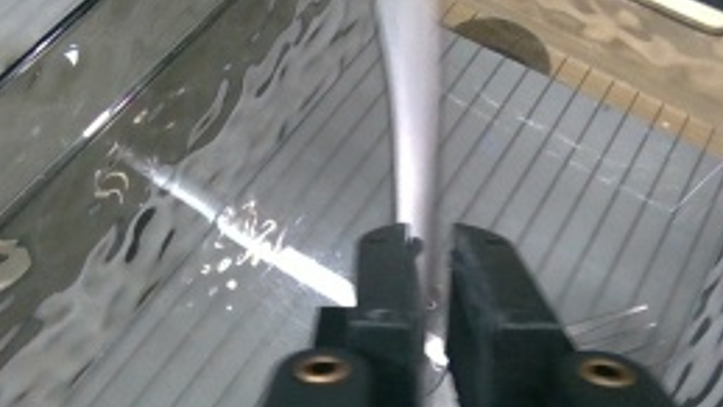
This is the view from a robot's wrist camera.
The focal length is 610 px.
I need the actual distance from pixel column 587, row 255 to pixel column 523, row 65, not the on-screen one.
around 81mm
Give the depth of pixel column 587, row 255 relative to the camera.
around 203mm
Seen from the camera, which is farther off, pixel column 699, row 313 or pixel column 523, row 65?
pixel column 523, row 65
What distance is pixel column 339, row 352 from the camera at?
around 72mm
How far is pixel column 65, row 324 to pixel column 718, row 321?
around 185mm
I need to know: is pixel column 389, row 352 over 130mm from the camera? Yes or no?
no
